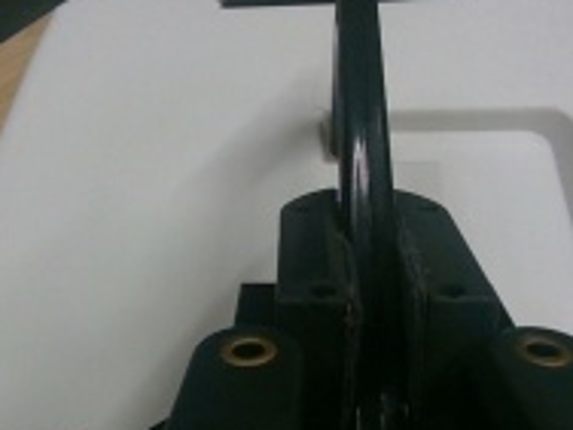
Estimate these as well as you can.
Query: How far apart, point to point, are the spot at pixel column 483, row 370 and the spot at pixel column 409, row 275 in cm?
Result: Around 1.6 cm.
Query: How far away from the viewer does the spot at pixel column 483, row 370 sit in cm?
Result: Around 7.2 cm.
Query: camera to the spot at pixel column 425, row 211 distance pls
(in cm)
Result: Around 10.1 cm.
Query: Say which is more distant from the camera: the spot at pixel column 473, row 343 or the spot at pixel column 80, row 50.
Result: The spot at pixel column 80, row 50.
Query: What distance is there between the spot at pixel column 473, row 343 and the spot at pixel column 425, row 211 in cm?
Result: Around 2.8 cm.
Query: Does the gap between the lens and the spot at pixel column 208, row 361 exceed 20 cm? Answer yes or no.
Result: No.
